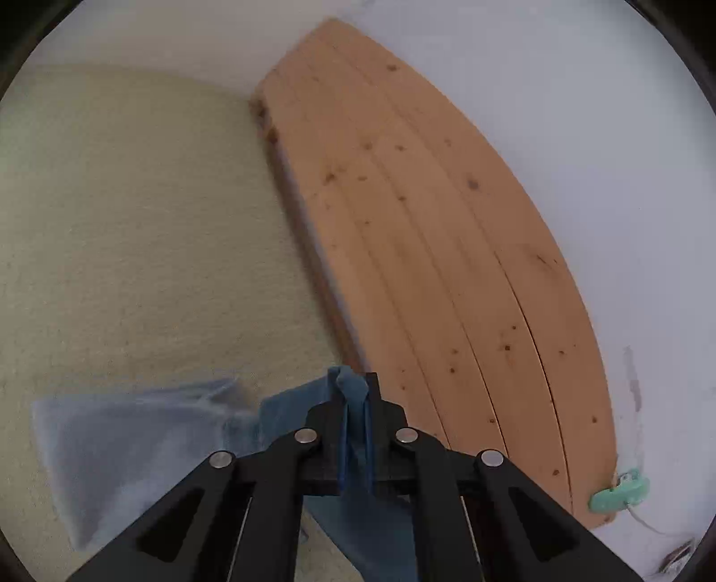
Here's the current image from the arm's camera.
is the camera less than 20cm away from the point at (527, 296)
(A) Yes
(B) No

(B)

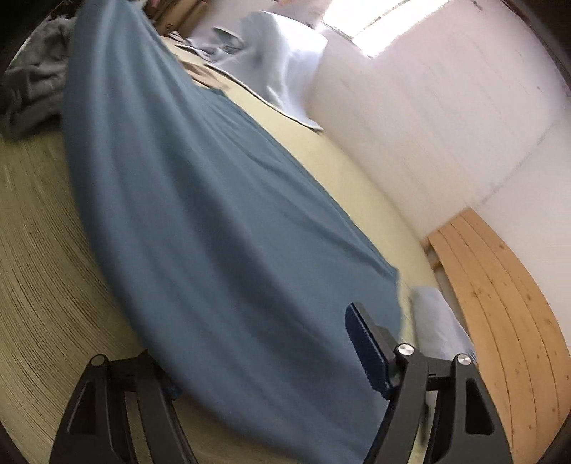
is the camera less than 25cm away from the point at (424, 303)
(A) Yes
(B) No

(B)

